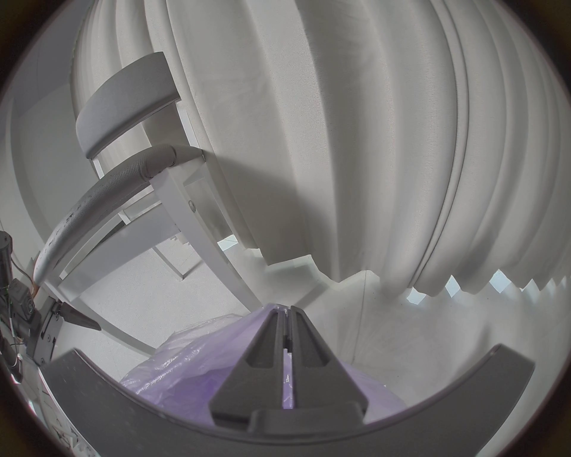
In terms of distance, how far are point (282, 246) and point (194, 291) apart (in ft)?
1.32

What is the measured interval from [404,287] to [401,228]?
0.579 feet

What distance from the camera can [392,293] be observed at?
0.31 meters

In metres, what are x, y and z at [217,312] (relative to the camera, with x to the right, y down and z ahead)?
(-0.222, 0.270, 0.435)

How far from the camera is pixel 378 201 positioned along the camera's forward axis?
25.2 cm

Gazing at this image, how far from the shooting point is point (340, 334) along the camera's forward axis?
321mm

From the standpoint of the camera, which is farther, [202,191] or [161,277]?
[161,277]

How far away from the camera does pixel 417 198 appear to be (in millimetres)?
177

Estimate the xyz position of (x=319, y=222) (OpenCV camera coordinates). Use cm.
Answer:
(7.6, -1.3, 33.8)

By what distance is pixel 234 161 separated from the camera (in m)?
0.31

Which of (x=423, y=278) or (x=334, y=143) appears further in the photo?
(x=423, y=278)

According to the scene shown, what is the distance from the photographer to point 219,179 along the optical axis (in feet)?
1.27

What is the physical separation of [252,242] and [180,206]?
0.38 metres

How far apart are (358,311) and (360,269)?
4.62 inches

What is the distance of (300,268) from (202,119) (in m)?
0.50

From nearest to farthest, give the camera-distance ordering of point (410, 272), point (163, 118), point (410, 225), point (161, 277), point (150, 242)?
1. point (150, 242)
2. point (410, 225)
3. point (410, 272)
4. point (163, 118)
5. point (161, 277)

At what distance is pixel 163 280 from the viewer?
60.7cm

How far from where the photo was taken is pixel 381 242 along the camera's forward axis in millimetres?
315

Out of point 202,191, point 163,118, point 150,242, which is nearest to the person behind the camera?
point 150,242

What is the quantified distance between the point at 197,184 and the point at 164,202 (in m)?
0.45

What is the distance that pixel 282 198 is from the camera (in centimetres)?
38.1

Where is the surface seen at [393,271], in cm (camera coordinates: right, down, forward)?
(23.1, 9.2, 28.3)

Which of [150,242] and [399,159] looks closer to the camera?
[150,242]
